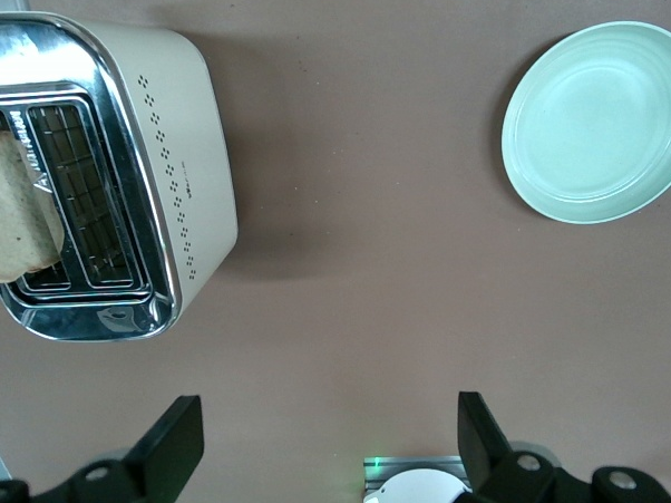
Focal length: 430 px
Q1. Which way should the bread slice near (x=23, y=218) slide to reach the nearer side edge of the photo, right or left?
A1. left

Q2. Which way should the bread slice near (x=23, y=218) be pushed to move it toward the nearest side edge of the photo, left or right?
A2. left

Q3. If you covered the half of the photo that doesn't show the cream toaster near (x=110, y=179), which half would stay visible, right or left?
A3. left

